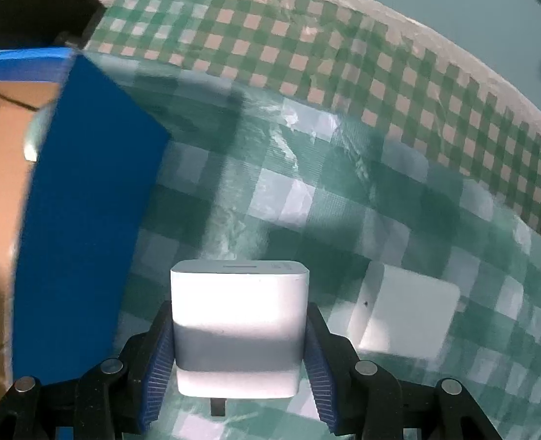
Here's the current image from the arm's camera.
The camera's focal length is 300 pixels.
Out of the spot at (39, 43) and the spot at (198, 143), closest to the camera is the spot at (198, 143).
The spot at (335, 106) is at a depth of 0.507m.
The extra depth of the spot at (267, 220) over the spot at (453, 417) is 0.129m.
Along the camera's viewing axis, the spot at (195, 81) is 0.181m out.
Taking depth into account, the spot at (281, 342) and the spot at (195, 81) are 0.166m apart.
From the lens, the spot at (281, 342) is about 0.104m away.
